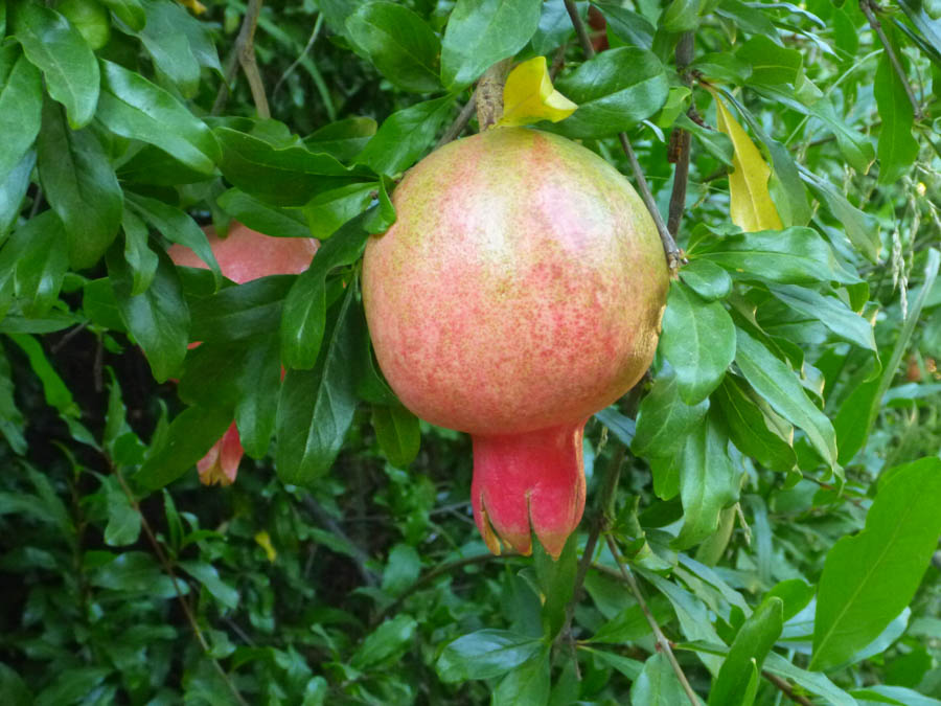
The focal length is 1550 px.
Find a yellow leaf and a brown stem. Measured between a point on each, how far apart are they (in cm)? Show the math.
Yellow leaf: at (747, 178), depth ≈ 45.7 cm
Brown stem: at (491, 93), depth ≈ 43.3 cm
Offset in the image plane ≈ 7.8 cm
Depth offset = 45.7 - 43.3 = 2.4 cm
Distance = √(offset in the image plane² + depth offset²) = √(7.8² + 2.4²) = 8.2 cm
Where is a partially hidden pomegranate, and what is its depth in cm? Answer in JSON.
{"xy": [517, 313], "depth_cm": 37.7}
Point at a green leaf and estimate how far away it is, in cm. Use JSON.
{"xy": [318, 404], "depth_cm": 45.2}
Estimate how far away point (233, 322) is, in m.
0.457
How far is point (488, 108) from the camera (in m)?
0.430
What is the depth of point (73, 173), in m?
0.400
